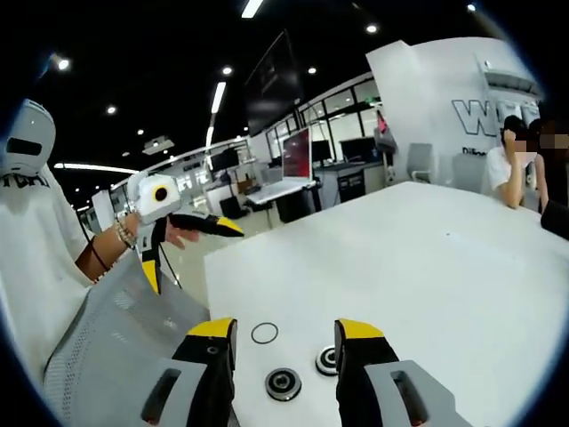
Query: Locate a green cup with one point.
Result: can't see any green cup
